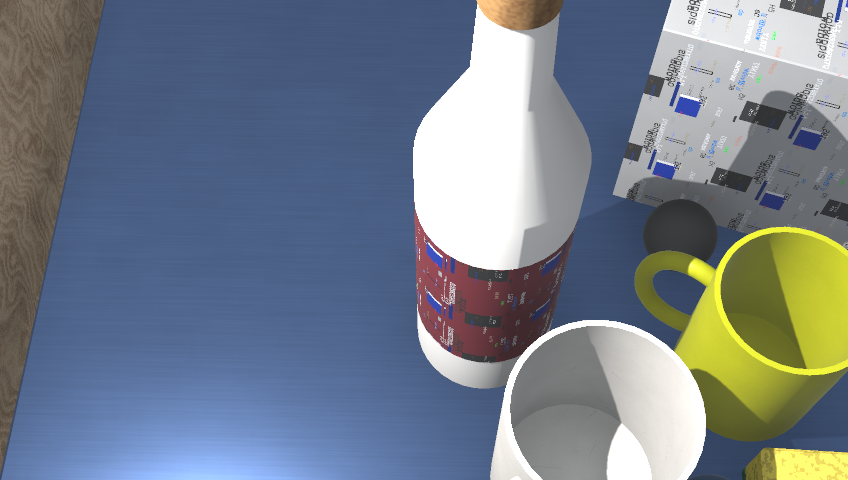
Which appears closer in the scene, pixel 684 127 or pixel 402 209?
pixel 684 127

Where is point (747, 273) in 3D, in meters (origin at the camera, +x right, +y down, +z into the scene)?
(0.174, 0.018, 0.557)

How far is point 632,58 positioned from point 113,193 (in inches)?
13.84

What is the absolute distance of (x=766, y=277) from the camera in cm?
56.2

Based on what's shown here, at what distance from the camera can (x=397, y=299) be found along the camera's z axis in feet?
2.013

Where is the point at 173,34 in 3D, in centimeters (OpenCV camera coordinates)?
(-17.2, -14.1, 70.9)

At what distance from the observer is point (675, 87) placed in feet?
1.772

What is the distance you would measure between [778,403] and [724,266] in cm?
7.5

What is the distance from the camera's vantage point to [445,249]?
456mm

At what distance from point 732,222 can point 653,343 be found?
18.0cm

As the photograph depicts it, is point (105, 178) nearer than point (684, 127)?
No

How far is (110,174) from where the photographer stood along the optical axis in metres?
0.656

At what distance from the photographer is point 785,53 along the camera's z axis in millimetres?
499

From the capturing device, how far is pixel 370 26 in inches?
28.02

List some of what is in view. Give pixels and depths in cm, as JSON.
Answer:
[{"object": "mug", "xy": [772, 315], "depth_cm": 59.4}]

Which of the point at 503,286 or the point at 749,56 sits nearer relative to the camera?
the point at 503,286

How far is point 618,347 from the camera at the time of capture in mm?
499

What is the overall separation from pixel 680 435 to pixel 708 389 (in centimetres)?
5.7
